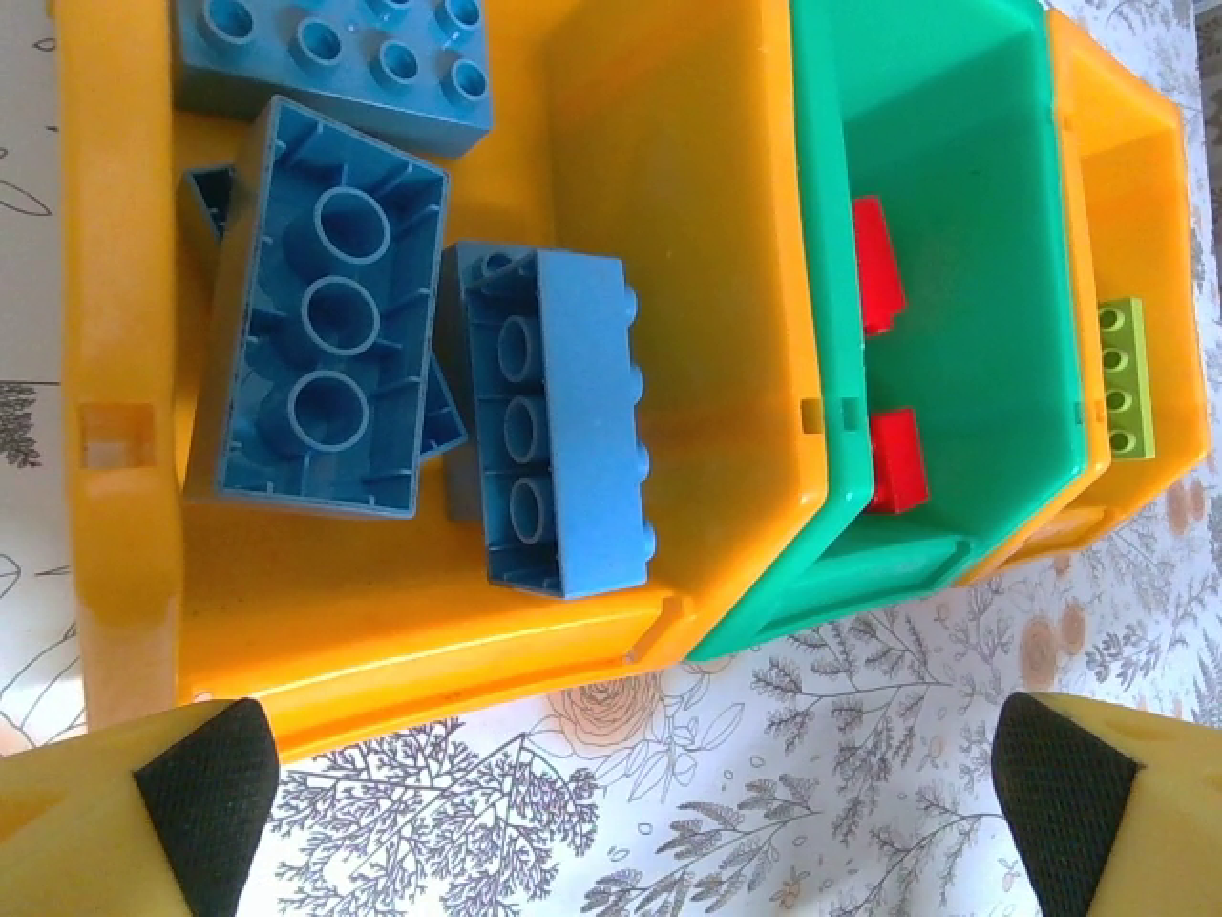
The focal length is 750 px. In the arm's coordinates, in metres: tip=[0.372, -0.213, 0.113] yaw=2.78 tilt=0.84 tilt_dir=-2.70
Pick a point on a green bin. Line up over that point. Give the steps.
Green bin: pixel (955, 115)
Going straight down, the gripper lands at: (446, 674)
Offset right in the picture ≈ 0.163 m
Offset up in the picture ≈ 0.158 m
Picture right, in the arm's axes = (cos(yaw), sin(yaw)) = (cos(2.78), sin(2.78)) = (-0.935, 0.354)
Picture up, in the arm's axes = (-sin(yaw), cos(yaw)) = (-0.354, -0.935)
Move = offset right × picture right + offset up × picture up = 0.163 × (-0.935, 0.354) + 0.158 × (-0.354, -0.935) = (-0.208, -0.090) m
Goal = tip + move = (0.372, -0.213) + (-0.208, -0.090) = (0.164, -0.303) m
Distance to move = √((-0.208)² + (-0.090)²) = 0.227 m
Lined up to begin with (within 0.02 m)? 0.227 ≥ 0.02, so no
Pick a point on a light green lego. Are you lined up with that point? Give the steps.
Light green lego: pixel (1127, 379)
Going straight down, the gripper lands at: (446, 674)
Offset right in the picture ≈ 0.272 m
Offset up in the picture ≈ 0.084 m
Picture right, in the arm's axes = (cos(yaw), sin(yaw)) = (cos(2.78), sin(2.78)) = (-0.935, 0.354)
Picture up, in the arm's axes = (-sin(yaw), cos(yaw)) = (-0.354, -0.935)
Move = offset right × picture right + offset up × picture up = 0.272 × (-0.935, 0.354) + 0.084 × (-0.354, -0.935) = (-0.284, 0.018) m
Goal = tip + move = (0.372, -0.213) + (-0.284, 0.018) = (0.088, -0.195) m
Distance to move = √((-0.284)² + 0.018²) = 0.285 m
Lined up (within 0.02 m)? 0.285 ≥ 0.02, so no
